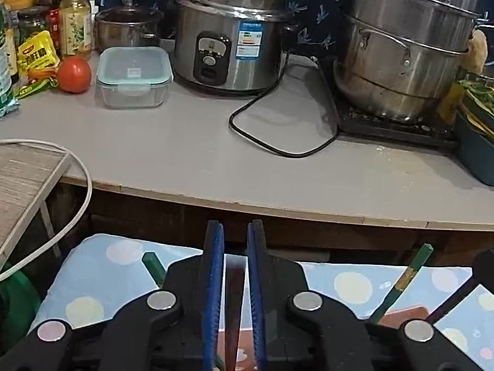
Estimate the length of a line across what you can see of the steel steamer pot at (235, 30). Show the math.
Real span ~ 24.6 cm
Edge pixels: (177, 23), (294, 30)
Span in pixels = sqrt((294 - 177)**2 + (30 - 23)**2) = 117 px
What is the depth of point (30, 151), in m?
0.483
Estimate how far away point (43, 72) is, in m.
0.685
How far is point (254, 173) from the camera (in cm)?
55.9
